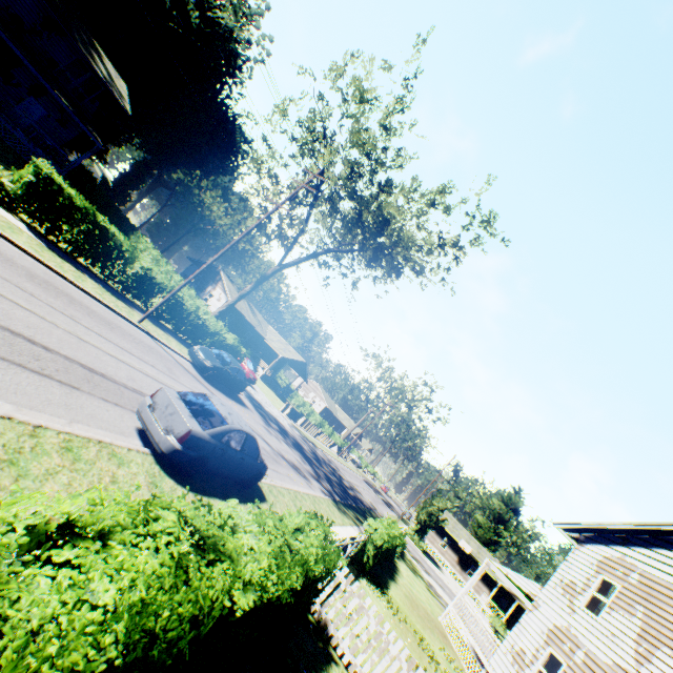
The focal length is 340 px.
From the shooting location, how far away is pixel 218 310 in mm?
25172

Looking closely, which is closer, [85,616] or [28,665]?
[28,665]

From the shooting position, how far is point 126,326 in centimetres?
1410

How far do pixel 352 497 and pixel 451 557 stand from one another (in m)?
33.6

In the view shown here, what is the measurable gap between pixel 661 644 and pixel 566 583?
443 centimetres

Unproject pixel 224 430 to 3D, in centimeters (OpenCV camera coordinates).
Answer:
(-278, 233, 834)

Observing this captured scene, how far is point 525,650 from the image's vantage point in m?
13.8

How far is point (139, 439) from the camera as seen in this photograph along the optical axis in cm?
781

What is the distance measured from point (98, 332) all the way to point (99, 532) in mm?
10391

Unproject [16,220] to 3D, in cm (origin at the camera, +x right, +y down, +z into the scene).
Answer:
(-1210, -439, 1271)

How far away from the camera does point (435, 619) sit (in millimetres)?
18609

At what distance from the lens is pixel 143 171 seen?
65188 millimetres

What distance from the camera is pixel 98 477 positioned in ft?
18.1

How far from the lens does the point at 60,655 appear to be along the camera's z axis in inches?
66.8

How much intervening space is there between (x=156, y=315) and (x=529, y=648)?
23874 mm

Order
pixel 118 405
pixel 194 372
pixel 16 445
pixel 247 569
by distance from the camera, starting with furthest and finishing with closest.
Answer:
pixel 194 372
pixel 118 405
pixel 16 445
pixel 247 569

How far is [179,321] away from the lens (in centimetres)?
2098

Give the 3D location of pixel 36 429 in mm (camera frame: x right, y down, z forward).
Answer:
(-4670, 1448, 5234)

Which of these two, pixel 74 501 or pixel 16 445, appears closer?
pixel 74 501

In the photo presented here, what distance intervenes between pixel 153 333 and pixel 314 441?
28726mm

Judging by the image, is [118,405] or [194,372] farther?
[194,372]

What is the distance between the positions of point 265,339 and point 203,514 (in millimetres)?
47027

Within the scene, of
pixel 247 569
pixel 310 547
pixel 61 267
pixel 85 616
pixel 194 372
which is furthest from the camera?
pixel 194 372
